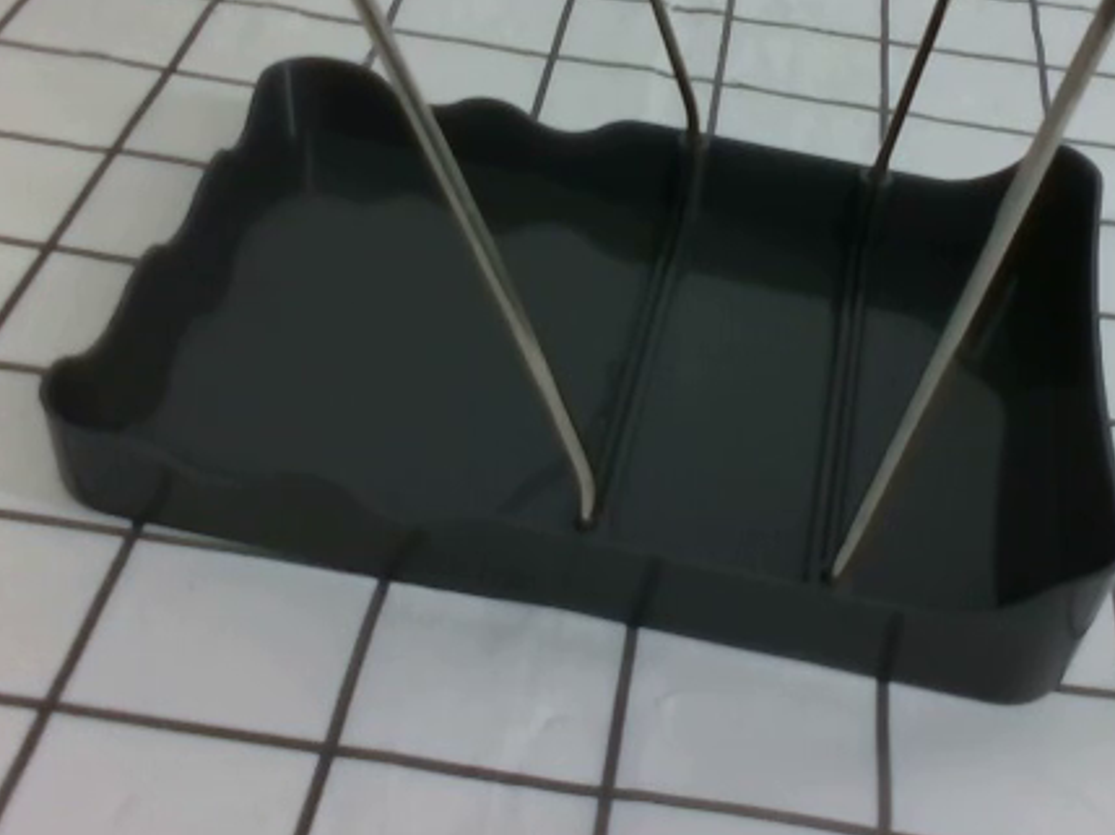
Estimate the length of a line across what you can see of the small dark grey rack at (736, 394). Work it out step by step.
Real size ≈ 23.0 cm
Edges: (207, 176), (1095, 212)
Apparent size = √((1095 - 207)² + (212 - 176)²) = 889 px
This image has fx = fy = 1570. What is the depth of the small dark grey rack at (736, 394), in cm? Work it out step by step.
Depth = focal length · real size / apparent size = 1570 · 23.0 / 889 = 40.6 cm
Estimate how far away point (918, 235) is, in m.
0.43
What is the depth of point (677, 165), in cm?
42.8
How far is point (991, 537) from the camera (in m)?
0.36
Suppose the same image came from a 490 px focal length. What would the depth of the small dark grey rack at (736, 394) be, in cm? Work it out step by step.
Depth = focal length · real size / apparent size = 490 · 23.0 / 889 = 12.7 cm
